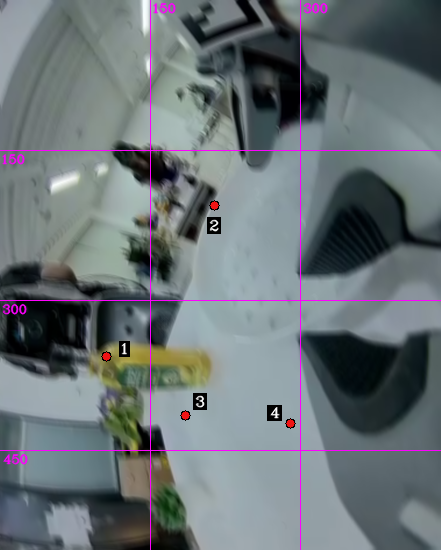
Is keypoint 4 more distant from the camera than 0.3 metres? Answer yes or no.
no
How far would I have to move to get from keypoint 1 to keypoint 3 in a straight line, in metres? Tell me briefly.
The segment joining keypoint 1 and keypoint 3 has a length of 0.19 metres.
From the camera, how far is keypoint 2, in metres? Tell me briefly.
From the viewpoint of this photo, keypoint 2 is 0.19 metres away.
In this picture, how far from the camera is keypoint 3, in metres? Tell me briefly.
The distance between the lens and keypoint 3 is 0.24 metres.
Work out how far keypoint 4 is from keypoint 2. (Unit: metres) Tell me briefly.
A straight line from keypoint 4 to keypoint 2 would be 0.23 metres long.
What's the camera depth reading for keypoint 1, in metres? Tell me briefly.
Keypoint 1 is at a depth of 0.17 metres.
